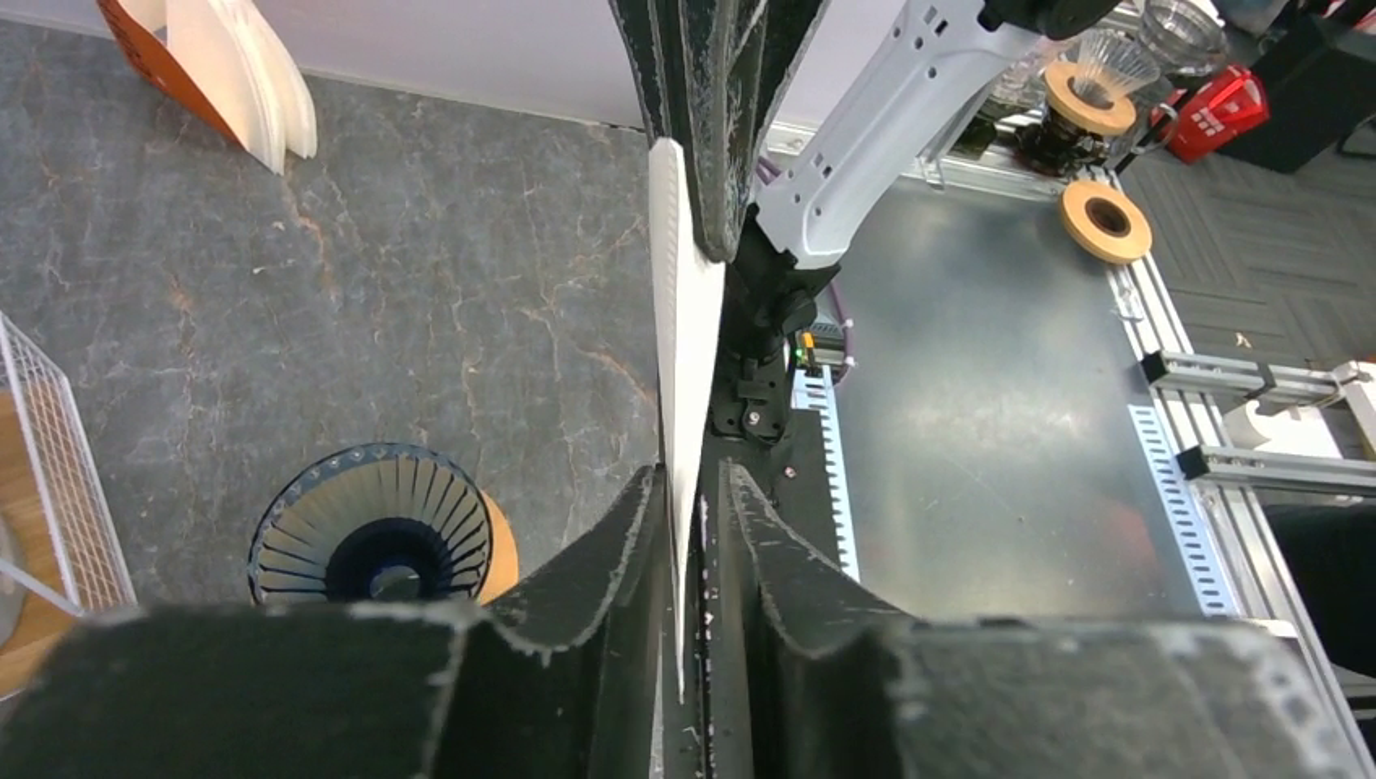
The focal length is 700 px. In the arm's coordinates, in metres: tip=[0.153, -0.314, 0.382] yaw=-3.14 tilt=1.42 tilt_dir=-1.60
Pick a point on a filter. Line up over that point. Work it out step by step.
Filter: at (687, 325)
Where the gripper would land: (573, 699)
Error right in the image ~ -0.005 m (measured parallel to the ground, though from here the point appears right of the landing spot)
Error up in the image ~ 0.027 m
Image right, in the arm's axes = (cos(yaw), sin(yaw)) = (cos(-3.14), sin(-3.14)) = (-1.000, -0.002)
Image up, in the arm's axes = (-sin(yaw), cos(yaw)) = (0.002, -1.000)
Move = error right * image right + error up * image up = -0.005 * (-1.000, -0.002) + 0.027 * (0.002, -1.000) = (0.005, -0.027) m
Goal = tip + move = (0.153, -0.314) + (0.005, -0.027) = (0.158, -0.341) m
Length of the move = sqrt(0.005**2 + (-0.027)**2) = 0.027 m
Lined up before moving (within 0.02 m)? 0.027 >= 0.02, so no
